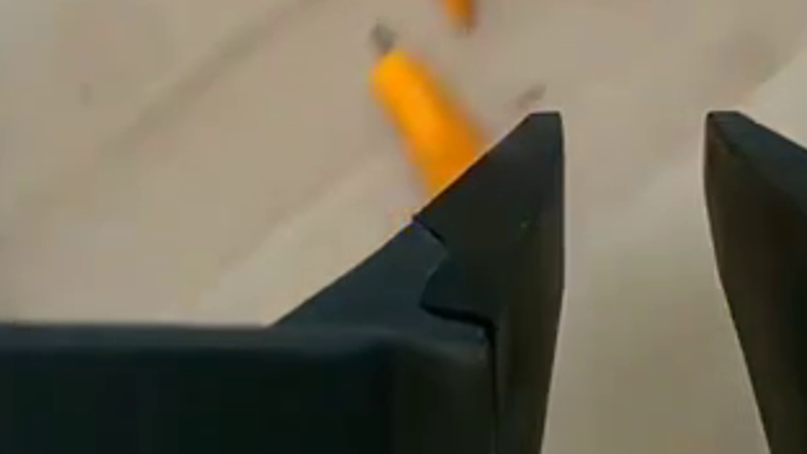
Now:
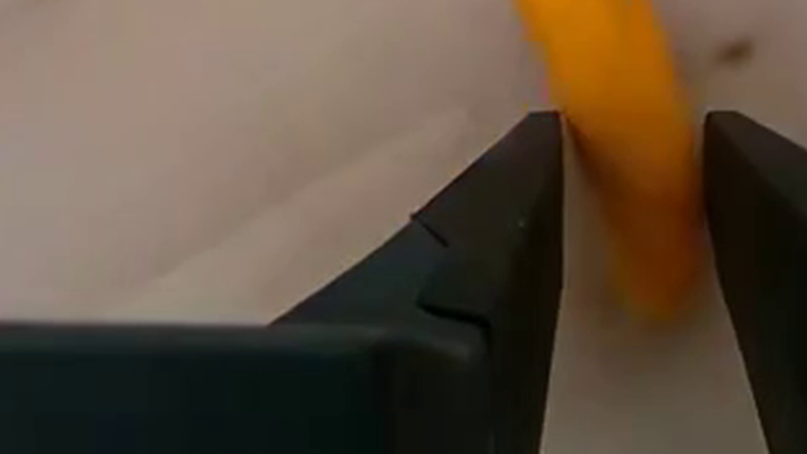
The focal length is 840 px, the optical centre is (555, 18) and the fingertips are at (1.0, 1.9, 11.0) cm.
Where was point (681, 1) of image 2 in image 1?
[493, 78]
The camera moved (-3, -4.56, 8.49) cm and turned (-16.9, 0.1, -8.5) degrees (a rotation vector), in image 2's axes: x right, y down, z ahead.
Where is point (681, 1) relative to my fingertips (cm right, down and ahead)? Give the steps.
Same point in image 1: (493, 78)
Lens distortion: small
With the camera's turn undone = (493, 78) rotated by (16.9, -0.1, 8.5) degrees = (500, -182)
Parallax in y = -182 - 1 = -183 px
Pixels from centre = -182 - 18 = -200 px
Depth = (focal length · move down - pixels from centre · move ahead) / parallax = (840 · (-4.56) - (-200) · 8.49) / (-183) = (-3830.4 - (-1698)) / (-183) = -2132.4 / (-183) = 11.7 cm
Right of the camera = (x - centre x) · depth / focal length = (681 - 555) · 11.7 / 840 = 1.8 cm
Down from the camera = (y - centre y) · depth / focal length = (1 - 18) · 11.7 / 840 = -0.2 cm
Offset = (right, down, depth) - fingertips = (1.8, -0.2, 11.7) - (1.0, 1.9, 11.0) = (0.8, -2.1, 0.7) cm
Would closing now pinch that exact spot? maybe
